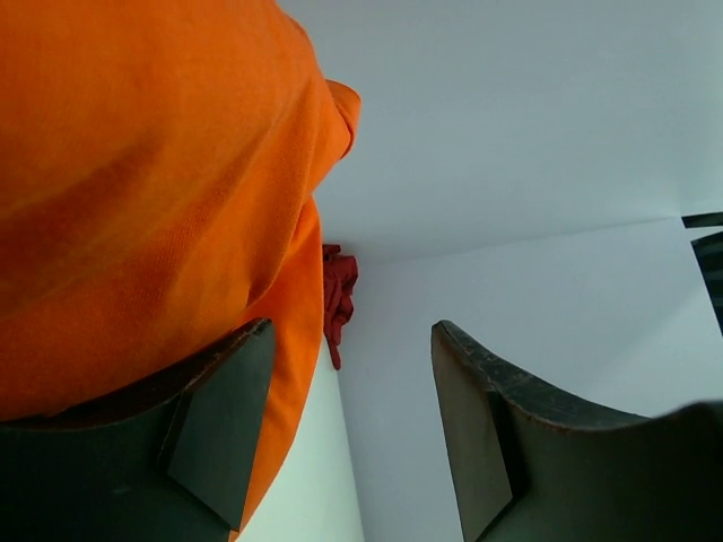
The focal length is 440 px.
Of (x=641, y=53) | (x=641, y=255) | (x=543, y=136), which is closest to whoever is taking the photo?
(x=641, y=53)

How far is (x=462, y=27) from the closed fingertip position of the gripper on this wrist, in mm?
253

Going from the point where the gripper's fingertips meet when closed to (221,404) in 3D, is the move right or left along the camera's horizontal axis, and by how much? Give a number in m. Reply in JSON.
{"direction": "left", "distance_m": 0.029}

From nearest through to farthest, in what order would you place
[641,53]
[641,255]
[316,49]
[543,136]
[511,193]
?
[316,49], [641,53], [543,136], [511,193], [641,255]

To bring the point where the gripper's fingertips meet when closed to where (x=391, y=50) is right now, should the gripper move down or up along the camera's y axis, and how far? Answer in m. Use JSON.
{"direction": "up", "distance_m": 0.180}

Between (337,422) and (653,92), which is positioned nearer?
(653,92)

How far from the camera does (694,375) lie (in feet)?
3.20

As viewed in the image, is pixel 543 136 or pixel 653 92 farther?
pixel 543 136

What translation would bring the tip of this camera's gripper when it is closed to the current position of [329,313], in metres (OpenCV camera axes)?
(-0.066, 0.057, 0.751)

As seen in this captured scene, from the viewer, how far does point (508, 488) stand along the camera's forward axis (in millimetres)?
70

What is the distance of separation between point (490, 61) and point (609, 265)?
83.0 centimetres

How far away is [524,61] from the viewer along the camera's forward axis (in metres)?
0.35

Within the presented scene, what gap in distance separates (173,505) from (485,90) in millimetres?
394

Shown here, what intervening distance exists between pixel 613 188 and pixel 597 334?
0.42 m

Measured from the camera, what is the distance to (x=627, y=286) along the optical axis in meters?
1.00

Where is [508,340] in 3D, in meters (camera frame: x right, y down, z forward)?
(0.349, 0.153, 1.068)

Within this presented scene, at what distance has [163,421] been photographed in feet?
0.25

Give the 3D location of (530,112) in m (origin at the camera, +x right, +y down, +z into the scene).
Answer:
(0.164, -0.163, 0.434)

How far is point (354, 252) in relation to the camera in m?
0.95

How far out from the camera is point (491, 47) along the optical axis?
32.8 cm

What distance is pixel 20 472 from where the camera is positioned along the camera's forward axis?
49 mm

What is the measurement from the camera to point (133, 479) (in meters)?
0.07

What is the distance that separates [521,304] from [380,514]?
1.967ft

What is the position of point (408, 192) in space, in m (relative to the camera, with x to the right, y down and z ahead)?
(0.062, -0.120, 0.627)

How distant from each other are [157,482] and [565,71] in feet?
1.37

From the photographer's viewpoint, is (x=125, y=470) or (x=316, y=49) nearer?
(x=125, y=470)

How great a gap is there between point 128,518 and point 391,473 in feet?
3.50
